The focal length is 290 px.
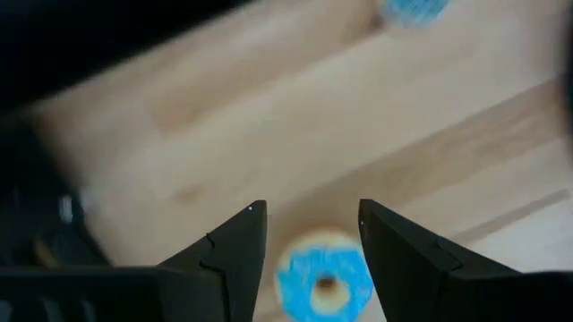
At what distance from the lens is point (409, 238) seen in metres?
0.07

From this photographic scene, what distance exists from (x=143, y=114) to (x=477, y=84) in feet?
0.85

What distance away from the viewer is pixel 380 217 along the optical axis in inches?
3.43

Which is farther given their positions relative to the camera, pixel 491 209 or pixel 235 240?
pixel 491 209

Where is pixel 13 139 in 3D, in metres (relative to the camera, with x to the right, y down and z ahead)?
(-0.230, -0.021, 0.240)

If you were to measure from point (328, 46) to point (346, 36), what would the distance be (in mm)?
15

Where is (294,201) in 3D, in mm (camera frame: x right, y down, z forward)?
(5, 32, 247)

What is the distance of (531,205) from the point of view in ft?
0.78

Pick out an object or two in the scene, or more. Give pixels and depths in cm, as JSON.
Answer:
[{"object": "donut", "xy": [324, 283], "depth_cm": 23.8}]

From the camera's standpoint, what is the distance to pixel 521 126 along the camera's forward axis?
22.1 cm

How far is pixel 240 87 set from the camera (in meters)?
0.22

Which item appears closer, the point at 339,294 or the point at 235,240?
the point at 235,240

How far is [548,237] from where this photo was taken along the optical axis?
0.24m

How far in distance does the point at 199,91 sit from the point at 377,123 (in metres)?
0.14

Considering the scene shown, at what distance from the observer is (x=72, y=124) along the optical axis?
0.24m

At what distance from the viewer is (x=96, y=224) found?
26.1 centimetres

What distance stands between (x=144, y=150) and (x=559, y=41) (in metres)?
0.32
